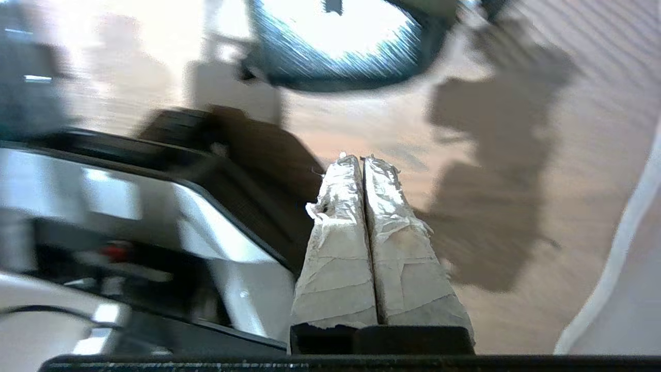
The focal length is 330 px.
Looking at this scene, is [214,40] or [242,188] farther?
[214,40]

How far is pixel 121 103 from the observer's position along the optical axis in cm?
61.7

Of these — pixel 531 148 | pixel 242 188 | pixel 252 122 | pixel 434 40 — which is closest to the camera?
pixel 434 40

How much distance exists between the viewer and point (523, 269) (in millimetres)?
584

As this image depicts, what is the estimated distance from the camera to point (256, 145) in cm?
59.2

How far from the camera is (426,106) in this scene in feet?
1.619

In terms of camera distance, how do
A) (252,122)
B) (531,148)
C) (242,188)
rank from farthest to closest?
(252,122) > (531,148) > (242,188)

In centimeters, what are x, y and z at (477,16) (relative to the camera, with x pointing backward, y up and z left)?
(-42.9, 22.4, -18.8)

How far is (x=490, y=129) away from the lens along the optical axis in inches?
19.20

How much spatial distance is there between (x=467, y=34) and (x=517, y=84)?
9.7cm

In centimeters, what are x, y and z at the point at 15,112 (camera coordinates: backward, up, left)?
(-61.4, 14.3, 59.1)

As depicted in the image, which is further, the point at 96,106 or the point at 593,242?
the point at 96,106

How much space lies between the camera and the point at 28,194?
0.406 meters

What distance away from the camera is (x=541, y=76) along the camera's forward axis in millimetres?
442

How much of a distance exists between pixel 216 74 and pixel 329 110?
7.80 inches

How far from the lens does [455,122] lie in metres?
0.495

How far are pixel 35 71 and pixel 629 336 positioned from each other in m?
1.116

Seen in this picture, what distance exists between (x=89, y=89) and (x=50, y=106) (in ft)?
0.271

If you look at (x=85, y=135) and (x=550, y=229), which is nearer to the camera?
(x=85, y=135)

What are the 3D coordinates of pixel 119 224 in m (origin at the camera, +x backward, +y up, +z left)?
(-0.401, -0.043, 0.259)

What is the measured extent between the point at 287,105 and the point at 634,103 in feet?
1.581

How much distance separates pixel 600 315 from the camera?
0.593 m

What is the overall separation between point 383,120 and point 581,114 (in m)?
0.269
